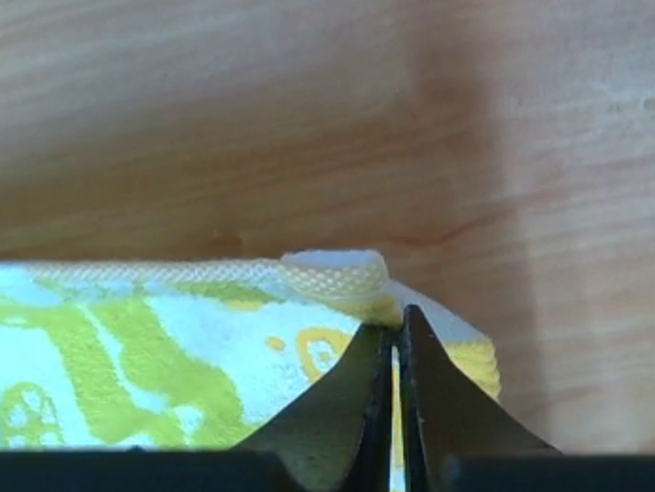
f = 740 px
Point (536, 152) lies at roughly 19.0 cm from the camera.
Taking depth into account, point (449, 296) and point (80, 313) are 12.4 cm apart.
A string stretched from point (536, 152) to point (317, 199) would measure 6.2 cm.
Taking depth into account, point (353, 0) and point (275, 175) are 5.3 cm apart.
